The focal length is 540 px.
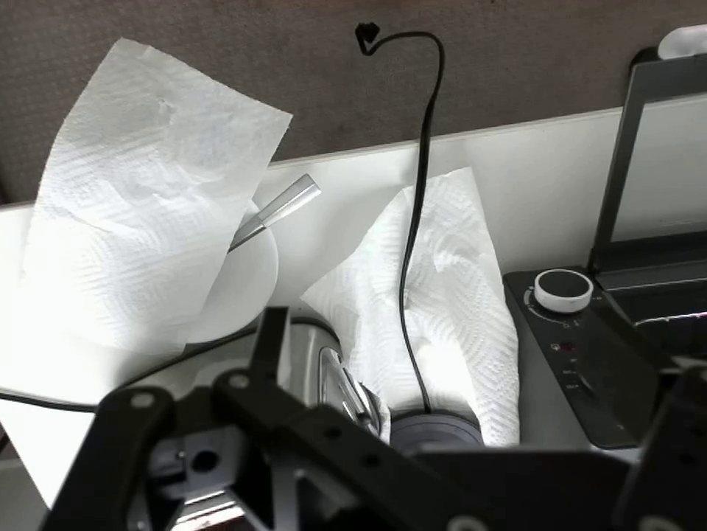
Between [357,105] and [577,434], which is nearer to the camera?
[577,434]

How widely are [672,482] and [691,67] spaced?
15.16 inches

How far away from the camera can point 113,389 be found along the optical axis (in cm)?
53.5

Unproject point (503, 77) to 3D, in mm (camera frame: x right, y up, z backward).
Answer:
(325, 408, -1192)

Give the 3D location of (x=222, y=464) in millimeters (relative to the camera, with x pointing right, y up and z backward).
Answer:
(-28, -43, -115)

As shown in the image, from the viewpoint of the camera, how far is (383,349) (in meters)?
0.522

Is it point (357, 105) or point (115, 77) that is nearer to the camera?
point (115, 77)

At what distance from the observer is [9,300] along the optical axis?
0.490 metres

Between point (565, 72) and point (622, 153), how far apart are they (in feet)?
2.900

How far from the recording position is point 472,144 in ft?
1.486

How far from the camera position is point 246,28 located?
1.116 m

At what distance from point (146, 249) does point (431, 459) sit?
37.3cm

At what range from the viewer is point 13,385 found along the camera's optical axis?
1.750 feet

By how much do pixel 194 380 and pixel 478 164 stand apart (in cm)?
31.1

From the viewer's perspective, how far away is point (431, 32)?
3.754 feet

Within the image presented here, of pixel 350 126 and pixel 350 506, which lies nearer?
pixel 350 506

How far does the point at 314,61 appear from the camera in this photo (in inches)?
45.45
